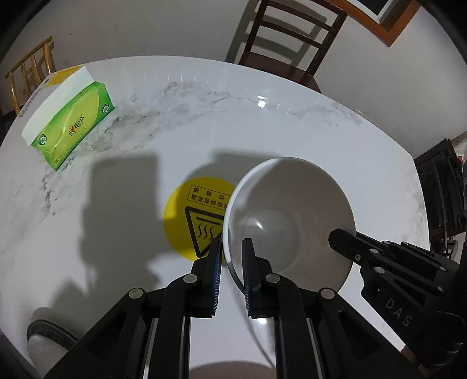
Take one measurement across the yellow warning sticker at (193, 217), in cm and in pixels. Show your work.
True size: about 9.2 cm
Edges: (183, 256), (205, 177)
Size in the image = sqrt((205 - 183)^2 + (256 - 177)^2) = 82 px
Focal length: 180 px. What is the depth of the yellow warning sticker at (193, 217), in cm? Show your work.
Depth = focal length * true size / size in the image = 180 * 9.2 / 82 = 20.2 cm
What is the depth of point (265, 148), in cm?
24.0
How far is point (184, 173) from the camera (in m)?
0.204
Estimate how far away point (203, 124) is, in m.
0.232
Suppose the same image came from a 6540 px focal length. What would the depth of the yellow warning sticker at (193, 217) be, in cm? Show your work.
Depth = focal length * true size / size in the image = 6540 * 9.2 / 82 = 733.8 cm
